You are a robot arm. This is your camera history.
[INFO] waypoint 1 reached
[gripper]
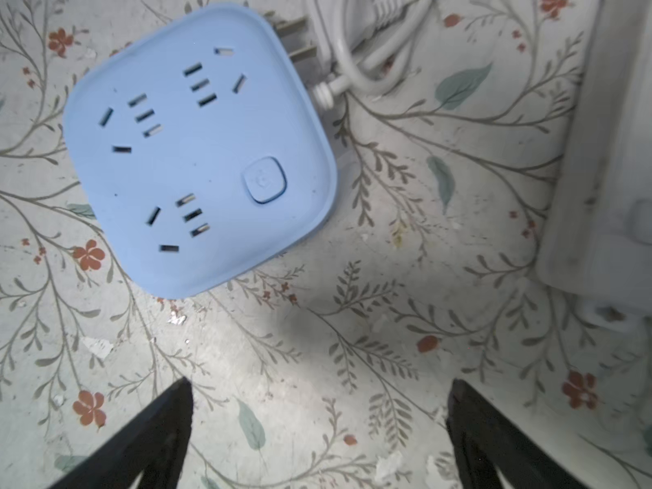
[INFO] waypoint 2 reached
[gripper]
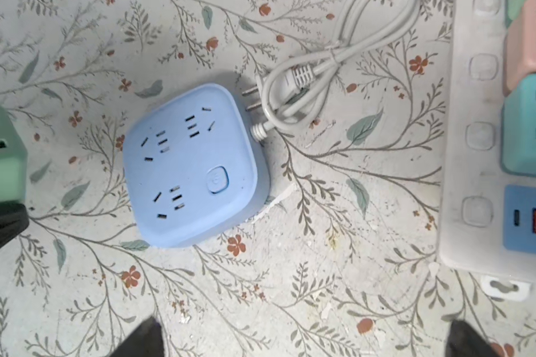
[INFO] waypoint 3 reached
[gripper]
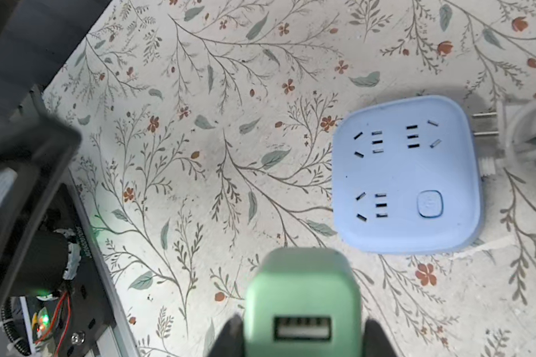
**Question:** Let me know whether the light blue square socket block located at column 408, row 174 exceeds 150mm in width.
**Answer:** no

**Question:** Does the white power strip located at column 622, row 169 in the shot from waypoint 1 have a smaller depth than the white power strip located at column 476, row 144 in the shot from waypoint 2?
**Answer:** yes

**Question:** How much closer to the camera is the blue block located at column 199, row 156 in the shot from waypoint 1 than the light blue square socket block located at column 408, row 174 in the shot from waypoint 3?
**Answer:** 147mm

